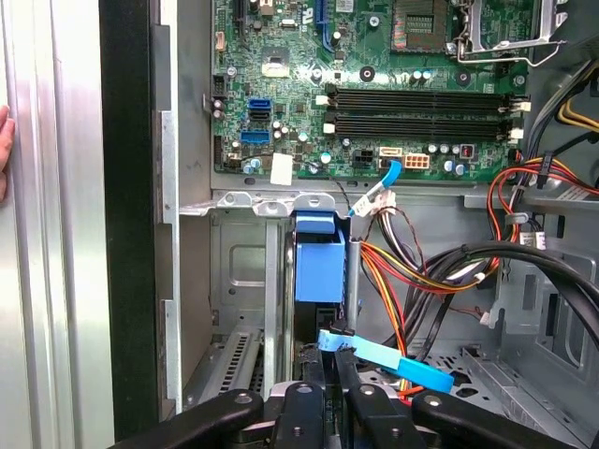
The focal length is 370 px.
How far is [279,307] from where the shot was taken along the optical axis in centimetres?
17.4

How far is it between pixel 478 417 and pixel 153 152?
0.140 m

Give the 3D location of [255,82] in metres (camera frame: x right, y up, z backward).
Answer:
(-0.034, 0.116, -0.291)

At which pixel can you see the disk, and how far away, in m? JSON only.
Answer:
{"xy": [318, 267], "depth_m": 0.164}

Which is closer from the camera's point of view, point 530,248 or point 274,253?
point 274,253

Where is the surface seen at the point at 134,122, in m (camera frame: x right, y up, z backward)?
(-0.063, 0.041, -0.141)

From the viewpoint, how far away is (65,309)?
0.331 meters

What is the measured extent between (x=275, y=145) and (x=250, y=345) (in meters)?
0.160

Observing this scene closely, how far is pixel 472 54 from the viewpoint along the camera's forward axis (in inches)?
11.11

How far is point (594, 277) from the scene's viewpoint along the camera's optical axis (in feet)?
0.717

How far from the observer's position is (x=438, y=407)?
103 mm

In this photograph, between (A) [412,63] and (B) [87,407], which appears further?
(B) [87,407]

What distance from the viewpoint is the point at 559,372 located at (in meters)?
0.246

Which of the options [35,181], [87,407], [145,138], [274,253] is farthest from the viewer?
[87,407]

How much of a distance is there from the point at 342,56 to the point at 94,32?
8.08 inches

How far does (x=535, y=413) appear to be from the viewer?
0.780 ft

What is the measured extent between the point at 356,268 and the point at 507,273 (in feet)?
0.505

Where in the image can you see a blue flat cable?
(383, 361)

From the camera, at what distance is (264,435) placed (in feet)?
0.328
